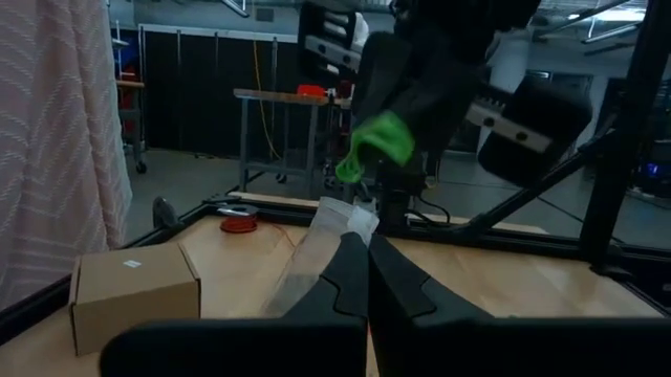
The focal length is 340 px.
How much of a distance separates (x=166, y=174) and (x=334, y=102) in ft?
7.351

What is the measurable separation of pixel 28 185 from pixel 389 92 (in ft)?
3.790

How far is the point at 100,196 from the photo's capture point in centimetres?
116.7

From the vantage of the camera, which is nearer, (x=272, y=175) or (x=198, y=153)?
(x=272, y=175)

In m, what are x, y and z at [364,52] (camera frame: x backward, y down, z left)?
(-0.211, -0.086, -0.017)

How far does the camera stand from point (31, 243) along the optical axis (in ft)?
3.180

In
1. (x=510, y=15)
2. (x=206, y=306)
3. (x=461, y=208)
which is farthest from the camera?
(x=461, y=208)

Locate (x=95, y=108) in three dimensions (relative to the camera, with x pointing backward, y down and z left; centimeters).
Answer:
(-110.5, -27.4, 79.5)

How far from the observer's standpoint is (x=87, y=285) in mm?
307

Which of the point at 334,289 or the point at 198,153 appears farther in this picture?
the point at 198,153

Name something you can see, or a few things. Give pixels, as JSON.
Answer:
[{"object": "held band", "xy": [379, 147]}]

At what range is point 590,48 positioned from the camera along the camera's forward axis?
475.7cm

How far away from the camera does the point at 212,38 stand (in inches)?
175.25

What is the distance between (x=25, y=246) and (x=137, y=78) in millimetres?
4396

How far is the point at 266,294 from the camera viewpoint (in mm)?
413

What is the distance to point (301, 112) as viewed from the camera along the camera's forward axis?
11.747 feet

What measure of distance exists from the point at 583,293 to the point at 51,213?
133.2 centimetres

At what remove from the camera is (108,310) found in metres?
0.295
